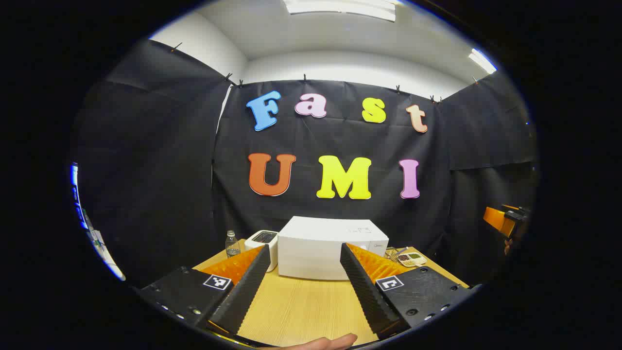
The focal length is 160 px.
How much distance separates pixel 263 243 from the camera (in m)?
0.536

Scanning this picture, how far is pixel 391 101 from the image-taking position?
0.909 metres

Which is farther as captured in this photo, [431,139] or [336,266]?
[431,139]

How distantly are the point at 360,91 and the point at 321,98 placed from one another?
31.0 centimetres

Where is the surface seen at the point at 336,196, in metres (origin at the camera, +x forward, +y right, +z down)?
(0.912, 0.174, 0.129)

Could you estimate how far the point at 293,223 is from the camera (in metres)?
0.639

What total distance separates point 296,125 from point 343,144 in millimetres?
330

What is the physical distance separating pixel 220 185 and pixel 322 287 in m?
0.860

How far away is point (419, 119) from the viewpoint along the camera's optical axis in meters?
0.843

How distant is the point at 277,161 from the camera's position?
93.3 centimetres

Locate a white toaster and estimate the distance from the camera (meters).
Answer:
[262, 239], 0.579 meters

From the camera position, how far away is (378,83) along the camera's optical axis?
37.53 inches

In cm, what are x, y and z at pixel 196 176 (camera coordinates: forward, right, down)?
(75.2, -66.3, -1.0)

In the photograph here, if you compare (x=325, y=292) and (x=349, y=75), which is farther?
(x=349, y=75)

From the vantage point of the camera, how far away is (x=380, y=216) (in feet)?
2.772

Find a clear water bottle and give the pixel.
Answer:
[232, 244]

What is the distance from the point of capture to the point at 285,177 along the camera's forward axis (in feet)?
3.031

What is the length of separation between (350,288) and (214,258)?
600mm

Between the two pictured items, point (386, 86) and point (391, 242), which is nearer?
point (391, 242)

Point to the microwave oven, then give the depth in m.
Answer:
[330, 248], 0.464 m
